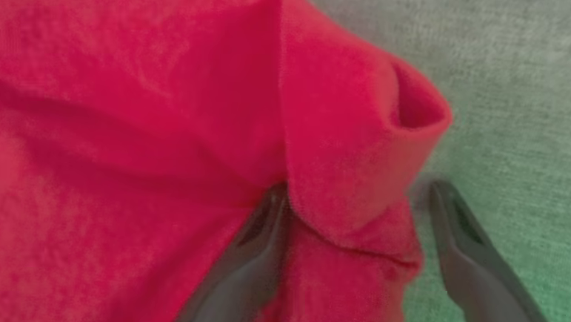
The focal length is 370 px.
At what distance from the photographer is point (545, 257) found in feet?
0.270

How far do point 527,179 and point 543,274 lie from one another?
0.081 ft

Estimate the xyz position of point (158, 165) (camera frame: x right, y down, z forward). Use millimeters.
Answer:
(-34, 1, 106)

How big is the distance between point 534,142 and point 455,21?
3.5cm

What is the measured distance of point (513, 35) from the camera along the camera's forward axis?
0.076 meters

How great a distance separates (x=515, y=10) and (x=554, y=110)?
25mm

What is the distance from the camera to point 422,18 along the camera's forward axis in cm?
8.2

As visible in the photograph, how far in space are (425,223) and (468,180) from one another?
0.61 inches

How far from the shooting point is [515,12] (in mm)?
75

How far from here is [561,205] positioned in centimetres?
7.9

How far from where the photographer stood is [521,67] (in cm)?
7.7

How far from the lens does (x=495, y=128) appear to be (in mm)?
81

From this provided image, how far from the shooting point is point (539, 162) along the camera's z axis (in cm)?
7.9

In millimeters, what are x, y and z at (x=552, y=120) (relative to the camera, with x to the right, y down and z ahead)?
(63, -9, 76)

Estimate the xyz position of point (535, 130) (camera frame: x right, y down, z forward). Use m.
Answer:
(0.059, -0.007, 0.078)

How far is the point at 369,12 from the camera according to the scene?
86 mm
